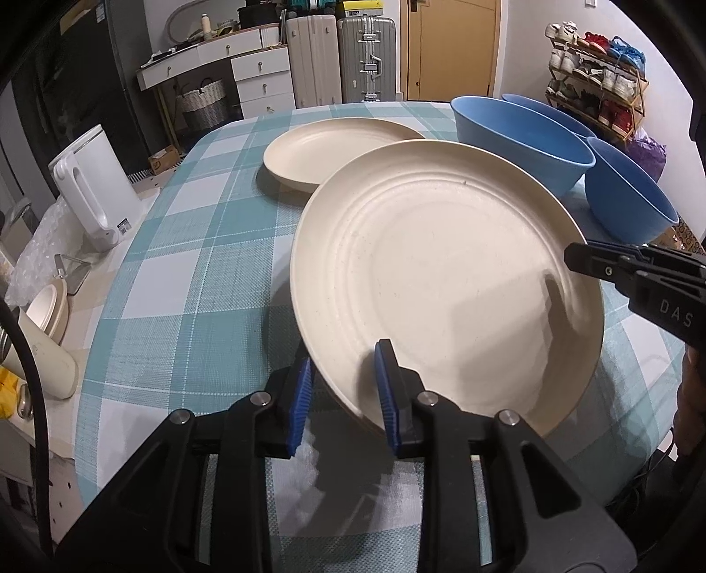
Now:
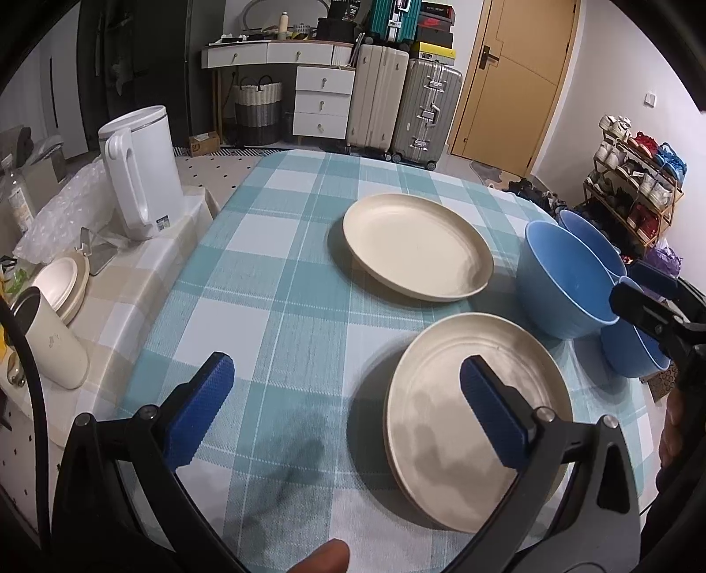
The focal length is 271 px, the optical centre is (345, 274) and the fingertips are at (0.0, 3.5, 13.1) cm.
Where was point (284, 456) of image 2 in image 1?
[213, 383]
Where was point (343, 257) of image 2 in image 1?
[271, 186]
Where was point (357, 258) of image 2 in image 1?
[281, 179]
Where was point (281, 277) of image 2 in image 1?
[212, 219]
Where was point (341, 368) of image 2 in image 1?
[268, 279]
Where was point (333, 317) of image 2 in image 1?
[260, 236]
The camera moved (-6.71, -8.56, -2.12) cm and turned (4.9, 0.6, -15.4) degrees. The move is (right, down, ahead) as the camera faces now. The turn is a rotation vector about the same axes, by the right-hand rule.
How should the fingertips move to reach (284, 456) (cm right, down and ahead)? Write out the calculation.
In image 1: (213, 383)
Lens distortion: too large to triangulate
Depth by eye ~ 18.3 cm
Right of the camera ~ -5.0 cm
Down from the camera ~ 15.2 cm
From the fingertips = (right, down, depth) - fingertips = (-5.0, 15.2, 18.3) - (0.0, 3.5, 13.1) = (-5.0, 11.7, 5.2) cm
Is that point where the fingertips would close? no
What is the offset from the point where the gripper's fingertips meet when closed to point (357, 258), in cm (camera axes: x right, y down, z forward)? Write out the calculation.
In image 1: (281, 179)
Lens distortion: too large to triangulate
Depth by eye ~ 33.0 cm
Right of the camera = (x - centre x) * depth / focal length = (357 - 345) * 33.0 / 271 = 1.5 cm
Down from the camera = (y - centre y) * depth / focal length = (258 - 274) * 33.0 / 271 = -1.9 cm
From the fingertips = (right, down, depth) - fingertips = (1.5, -1.9, 33.0) - (0.0, 3.5, 13.1) = (1.5, -5.4, 19.9) cm
Is that point where the fingertips would close? no
